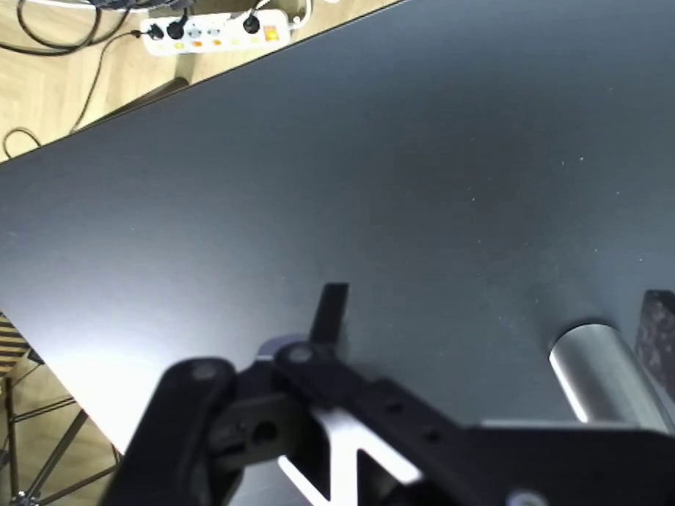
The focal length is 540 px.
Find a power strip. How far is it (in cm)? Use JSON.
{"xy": [215, 34], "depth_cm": 114.5}
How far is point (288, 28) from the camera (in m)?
1.144
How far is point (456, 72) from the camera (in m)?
0.529
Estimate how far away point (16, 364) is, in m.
1.551
